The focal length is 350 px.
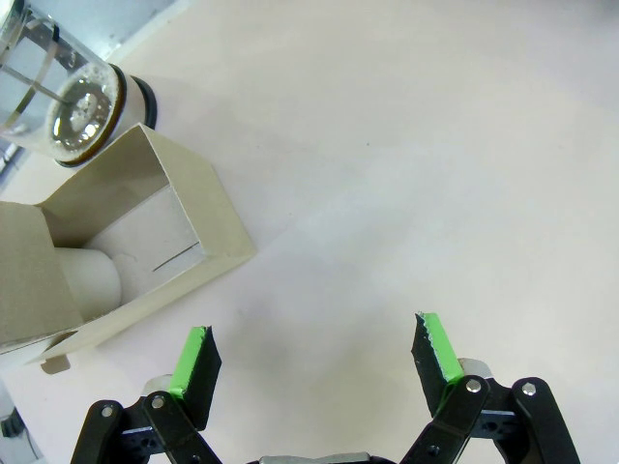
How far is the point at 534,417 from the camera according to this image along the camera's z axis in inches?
2.85

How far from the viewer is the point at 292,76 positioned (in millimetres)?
261

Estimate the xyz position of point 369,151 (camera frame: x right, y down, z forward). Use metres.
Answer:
(0.044, -0.062, 0.247)

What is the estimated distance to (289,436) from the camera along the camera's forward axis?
9.31 inches

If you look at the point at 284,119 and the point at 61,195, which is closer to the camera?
the point at 61,195

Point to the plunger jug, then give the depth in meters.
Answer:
[82,103], 0.197 meters

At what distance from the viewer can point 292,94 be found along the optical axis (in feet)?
0.852

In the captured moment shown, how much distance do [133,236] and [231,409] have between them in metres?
0.161

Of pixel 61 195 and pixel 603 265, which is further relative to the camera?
pixel 603 265

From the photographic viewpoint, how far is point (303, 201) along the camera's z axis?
251 millimetres

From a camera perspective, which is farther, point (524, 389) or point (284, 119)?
point (284, 119)

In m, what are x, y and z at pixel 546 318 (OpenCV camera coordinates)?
(0.179, 0.061, 0.217)

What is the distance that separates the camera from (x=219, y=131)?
0.871ft

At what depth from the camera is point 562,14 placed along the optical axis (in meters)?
0.231

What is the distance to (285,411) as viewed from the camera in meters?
0.239

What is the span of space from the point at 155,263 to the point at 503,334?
273mm

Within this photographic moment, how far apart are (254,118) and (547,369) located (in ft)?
0.996

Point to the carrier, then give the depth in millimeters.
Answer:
[209, 209], 207 millimeters

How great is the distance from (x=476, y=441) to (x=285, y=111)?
29.6 centimetres
